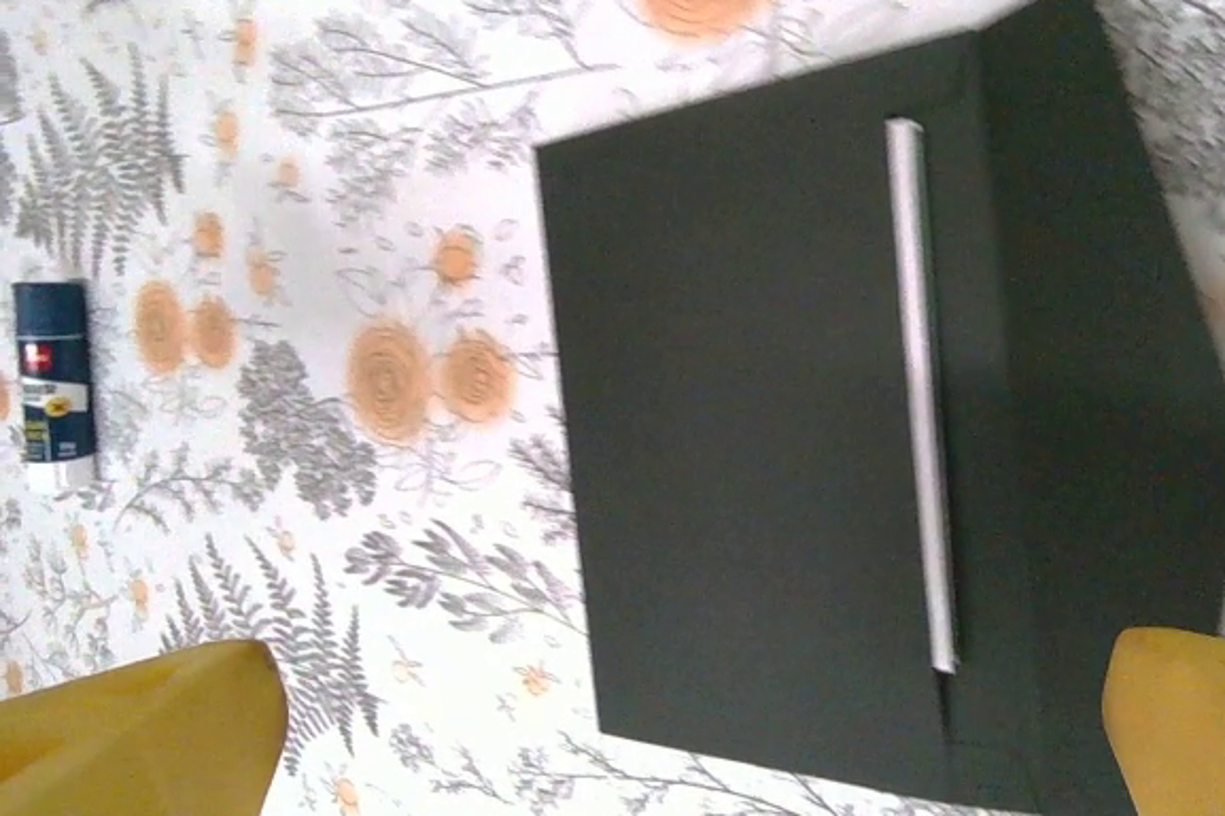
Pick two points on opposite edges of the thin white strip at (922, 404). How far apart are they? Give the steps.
Physical size ~ 12.6 cm
Edge pixels: (903, 119), (940, 670)
Size in pixels = sqrt((940 - 903)**2 + (670 - 119)**2) = 552 px
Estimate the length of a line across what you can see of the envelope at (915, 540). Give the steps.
Physical size ~ 17.4 cm
Edge pixels: (863, 60), (944, 800)
Size in pixels = sqrt((944 - 863)**2 + (800 - 60)**2) = 744 px
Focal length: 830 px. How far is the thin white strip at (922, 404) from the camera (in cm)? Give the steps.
Depth = focal length * physical size / size in pixels = 830 * 12.6 / 552 = 18.9 cm
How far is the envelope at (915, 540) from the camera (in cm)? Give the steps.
Depth = focal length * physical size / size in pixels = 830 * 17.4 / 744 = 19.4 cm
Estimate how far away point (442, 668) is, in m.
0.284
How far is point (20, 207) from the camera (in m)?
0.414
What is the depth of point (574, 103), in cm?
23.4
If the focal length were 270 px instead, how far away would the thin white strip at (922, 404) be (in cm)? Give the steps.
Depth = focal length * physical size / size in pixels = 270 * 12.6 / 552 = 6.2 cm
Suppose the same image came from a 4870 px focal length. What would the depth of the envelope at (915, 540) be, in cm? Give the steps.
Depth = focal length * physical size / size in pixels = 4870 * 17.4 / 744 = 113.9 cm
